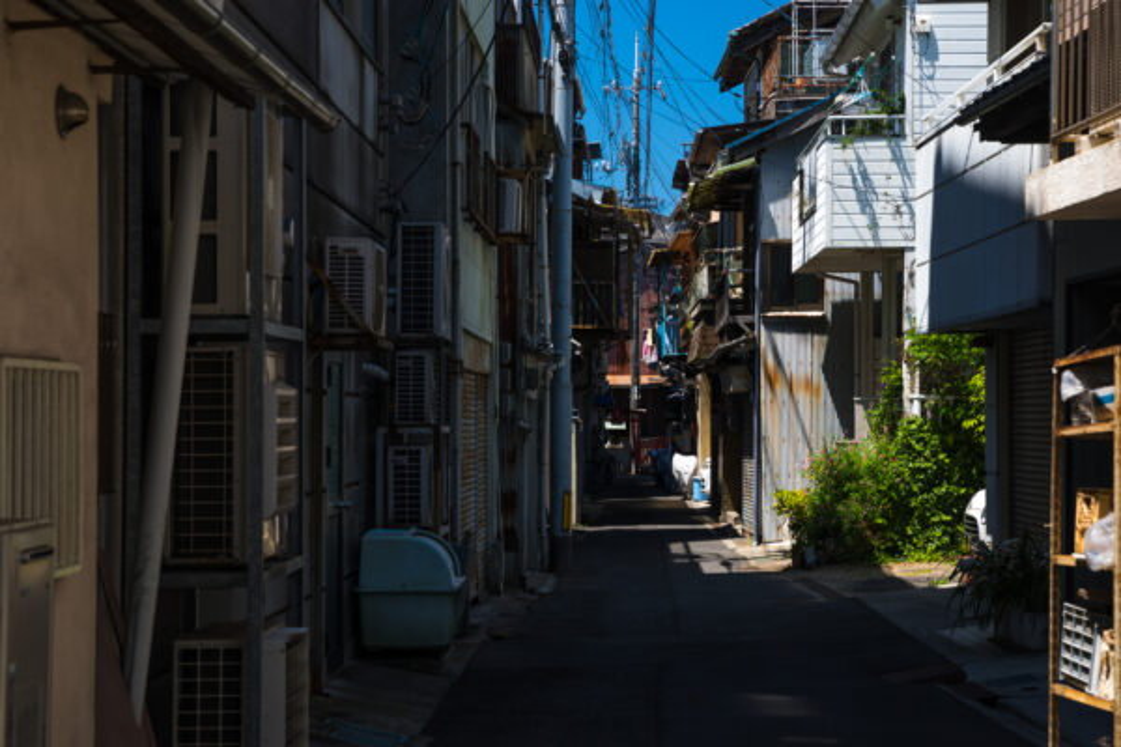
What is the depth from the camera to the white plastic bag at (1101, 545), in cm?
718.0
